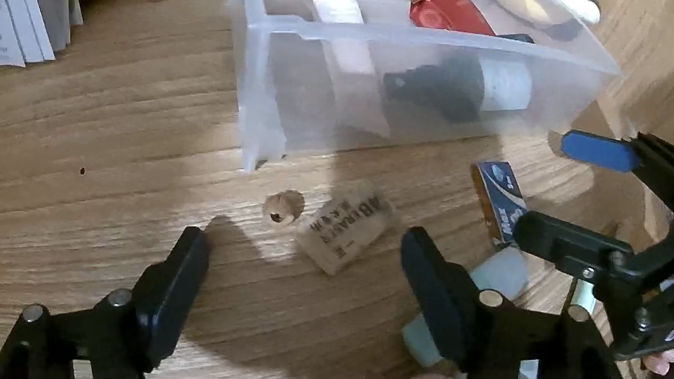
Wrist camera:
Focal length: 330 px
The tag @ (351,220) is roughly 2.4 cm across.
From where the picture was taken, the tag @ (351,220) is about 12.8 cm away.
